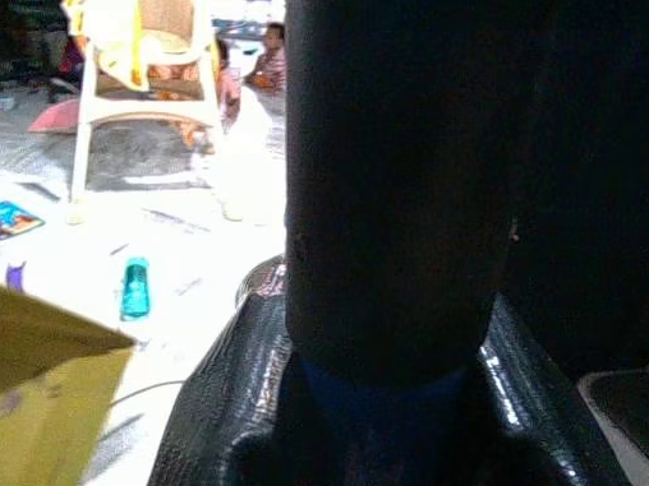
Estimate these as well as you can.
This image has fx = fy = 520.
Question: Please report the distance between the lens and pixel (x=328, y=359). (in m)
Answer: 0.061 m

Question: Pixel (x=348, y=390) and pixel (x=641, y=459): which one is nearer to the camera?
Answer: pixel (x=348, y=390)

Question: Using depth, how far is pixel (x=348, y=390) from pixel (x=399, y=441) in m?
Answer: 0.010 m

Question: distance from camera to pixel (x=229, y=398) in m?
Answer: 0.060 m

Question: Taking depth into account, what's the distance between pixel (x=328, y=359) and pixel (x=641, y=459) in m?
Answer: 0.724 m

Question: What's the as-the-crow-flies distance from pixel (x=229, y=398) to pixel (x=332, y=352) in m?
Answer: 0.013 m

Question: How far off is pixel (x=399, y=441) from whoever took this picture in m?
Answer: 0.064 m

